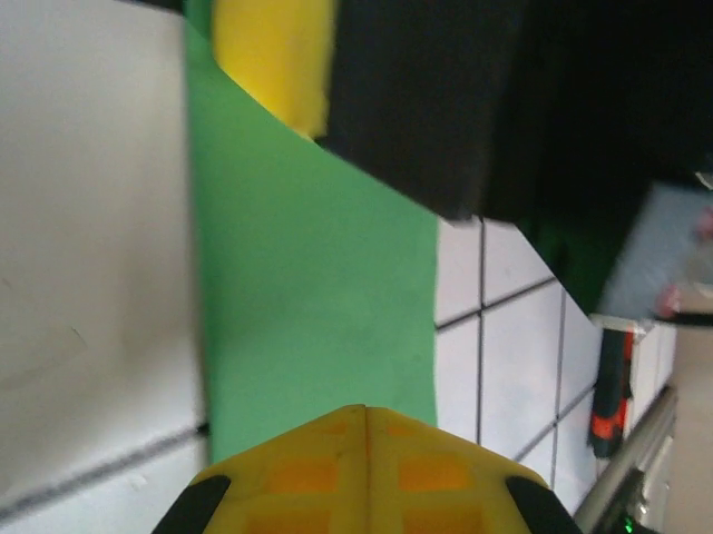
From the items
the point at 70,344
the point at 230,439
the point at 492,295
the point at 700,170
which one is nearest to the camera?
the point at 700,170

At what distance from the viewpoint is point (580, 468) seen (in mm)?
341

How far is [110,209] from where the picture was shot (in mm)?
91

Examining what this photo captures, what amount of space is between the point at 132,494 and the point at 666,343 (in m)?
0.611

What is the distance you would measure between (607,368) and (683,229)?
0.320 metres

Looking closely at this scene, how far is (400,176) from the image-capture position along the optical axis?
3.28 inches

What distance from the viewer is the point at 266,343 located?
0.122 meters

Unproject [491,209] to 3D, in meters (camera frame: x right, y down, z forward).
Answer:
(0.028, -0.012, 0.091)

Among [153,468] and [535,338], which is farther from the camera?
[535,338]

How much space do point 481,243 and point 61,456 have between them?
6.55 inches

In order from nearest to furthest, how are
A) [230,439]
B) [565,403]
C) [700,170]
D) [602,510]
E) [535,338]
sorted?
[700,170] → [230,439] → [535,338] → [565,403] → [602,510]

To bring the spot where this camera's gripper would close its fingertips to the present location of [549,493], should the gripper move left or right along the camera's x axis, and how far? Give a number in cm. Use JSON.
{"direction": "right", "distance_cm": 2.6}

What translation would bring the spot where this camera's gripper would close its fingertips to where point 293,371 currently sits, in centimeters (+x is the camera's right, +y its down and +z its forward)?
(-1.9, -0.4, 3.6)

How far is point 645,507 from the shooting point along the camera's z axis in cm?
48.9

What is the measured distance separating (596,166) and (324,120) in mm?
49

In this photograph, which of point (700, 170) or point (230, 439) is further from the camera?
point (230, 439)

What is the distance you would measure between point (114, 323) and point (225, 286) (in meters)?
0.027

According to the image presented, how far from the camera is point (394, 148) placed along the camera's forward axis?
8.1 cm

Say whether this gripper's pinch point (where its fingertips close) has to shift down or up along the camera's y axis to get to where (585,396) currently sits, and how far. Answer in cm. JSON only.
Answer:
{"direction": "down", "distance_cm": 6.1}

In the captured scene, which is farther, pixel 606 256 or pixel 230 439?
pixel 230 439

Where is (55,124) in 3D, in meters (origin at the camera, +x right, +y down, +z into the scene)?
(-0.057, -0.028, 0.083)

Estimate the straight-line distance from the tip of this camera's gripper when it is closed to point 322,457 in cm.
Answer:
2.4

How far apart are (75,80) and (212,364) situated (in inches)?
2.71

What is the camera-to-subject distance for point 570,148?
81mm

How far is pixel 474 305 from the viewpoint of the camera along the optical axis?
198 mm

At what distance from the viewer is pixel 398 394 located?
16.6 centimetres

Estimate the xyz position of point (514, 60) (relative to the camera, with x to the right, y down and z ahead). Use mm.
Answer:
(26, -34, 72)
